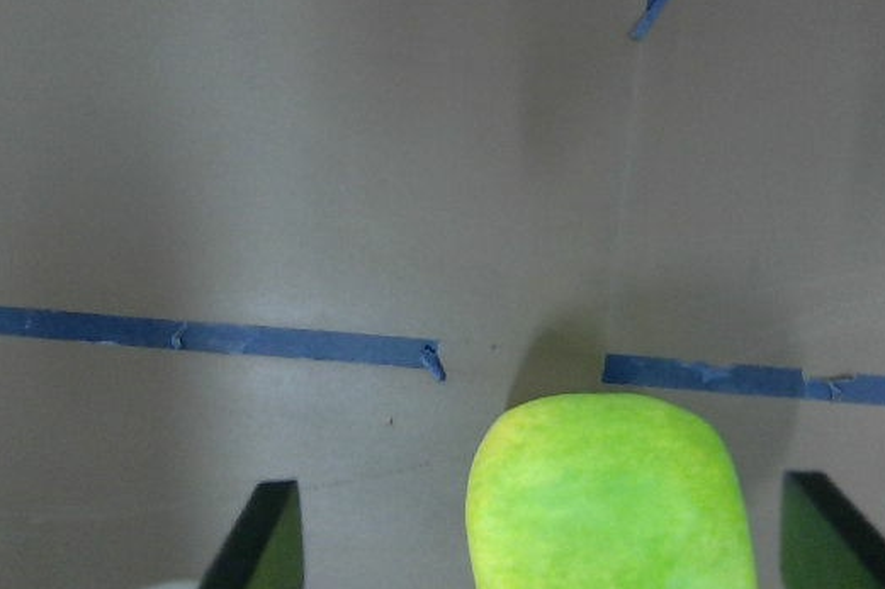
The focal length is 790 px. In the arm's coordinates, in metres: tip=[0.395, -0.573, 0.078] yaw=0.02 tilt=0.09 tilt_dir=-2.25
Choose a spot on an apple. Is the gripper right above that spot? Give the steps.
Apple: at (607, 510)
Where the gripper would land: (532, 347)
Gap right in the image: about 0.019 m
Gap up in the image: about -0.023 m
Image right, in the arm's axes = (cos(yaw), sin(yaw)) = (cos(0.02), sin(0.02)) = (1.000, 0.020)
Image up, in the arm's axes = (-sin(yaw), cos(yaw)) = (-0.020, 1.000)
Move = gap right * image right + gap up * image up = 0.019 * (1.000, 0.020) + (-0.023) * (-0.020, 1.000) = (0.019, -0.023) m
New position = tip + move = (0.395, -0.573) + (0.019, -0.023) = (0.414, -0.596) m
Length of the move = sqrt(0.019^2 + (-0.023)^2) = 0.030 m
Lined up (within 0.02 m)? 0.030 >= 0.02, so no
